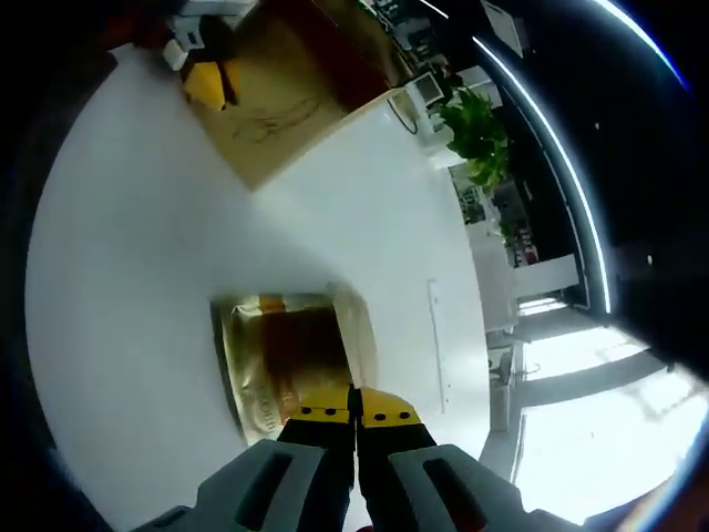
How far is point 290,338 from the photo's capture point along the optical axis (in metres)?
0.176

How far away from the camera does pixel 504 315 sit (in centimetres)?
96.3

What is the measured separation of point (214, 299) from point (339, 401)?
11.9 centimetres

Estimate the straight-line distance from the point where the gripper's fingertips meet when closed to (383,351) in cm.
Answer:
17.7

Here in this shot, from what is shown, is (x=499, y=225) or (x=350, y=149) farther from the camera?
(x=499, y=225)

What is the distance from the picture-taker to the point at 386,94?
108 mm

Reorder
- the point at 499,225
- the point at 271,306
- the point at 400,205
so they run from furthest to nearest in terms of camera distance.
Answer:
the point at 499,225, the point at 400,205, the point at 271,306

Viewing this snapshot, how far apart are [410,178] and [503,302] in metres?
0.796

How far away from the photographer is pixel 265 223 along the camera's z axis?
196 millimetres

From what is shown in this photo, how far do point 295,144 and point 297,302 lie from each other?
122mm

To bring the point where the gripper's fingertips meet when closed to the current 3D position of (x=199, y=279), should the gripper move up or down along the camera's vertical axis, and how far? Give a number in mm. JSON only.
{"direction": "up", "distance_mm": 50}

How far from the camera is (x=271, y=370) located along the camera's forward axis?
15.6 cm

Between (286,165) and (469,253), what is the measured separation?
35.09 inches

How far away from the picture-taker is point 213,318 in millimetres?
142

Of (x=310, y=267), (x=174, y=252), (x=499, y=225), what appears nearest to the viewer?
(x=174, y=252)

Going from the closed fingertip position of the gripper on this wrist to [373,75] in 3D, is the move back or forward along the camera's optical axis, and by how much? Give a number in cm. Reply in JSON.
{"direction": "back", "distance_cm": 3.3}

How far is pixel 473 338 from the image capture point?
0.712 m

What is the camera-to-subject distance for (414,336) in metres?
0.377

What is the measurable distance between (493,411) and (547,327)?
3440mm

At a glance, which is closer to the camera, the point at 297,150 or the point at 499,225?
the point at 297,150

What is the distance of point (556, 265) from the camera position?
3.761 meters

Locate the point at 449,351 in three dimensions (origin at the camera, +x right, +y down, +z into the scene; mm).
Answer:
(194, 181, 496)

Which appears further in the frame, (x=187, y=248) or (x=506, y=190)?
(x=506, y=190)

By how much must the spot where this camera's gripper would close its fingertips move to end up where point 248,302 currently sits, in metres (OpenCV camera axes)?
(-0.097, -0.034, 0.030)

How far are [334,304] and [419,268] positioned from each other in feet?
0.852

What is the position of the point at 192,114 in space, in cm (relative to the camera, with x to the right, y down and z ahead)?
(-16.1, -14.8, 13.7)

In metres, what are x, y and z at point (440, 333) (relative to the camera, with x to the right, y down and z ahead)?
(0.159, 0.127, 0.469)
